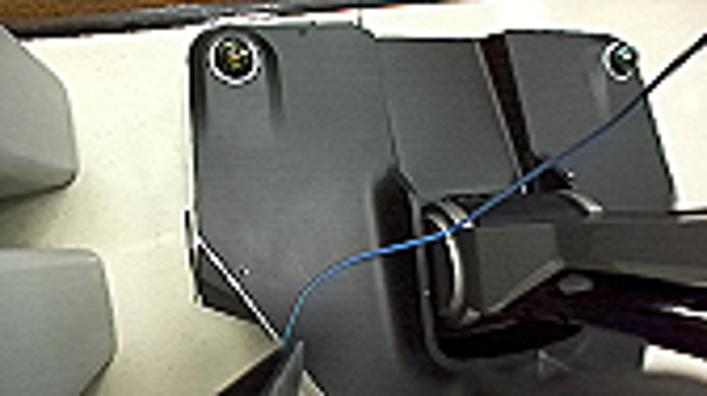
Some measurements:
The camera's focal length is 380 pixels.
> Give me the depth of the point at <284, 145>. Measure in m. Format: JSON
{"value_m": 0.427}
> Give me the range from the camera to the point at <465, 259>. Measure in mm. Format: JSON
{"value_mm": 361}
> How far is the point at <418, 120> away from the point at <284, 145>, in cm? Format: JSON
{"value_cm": 18.0}
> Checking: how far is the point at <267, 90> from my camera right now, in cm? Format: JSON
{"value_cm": 43.2}
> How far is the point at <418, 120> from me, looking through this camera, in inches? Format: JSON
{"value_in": 19.5}
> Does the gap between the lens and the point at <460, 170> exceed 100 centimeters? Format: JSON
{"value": false}
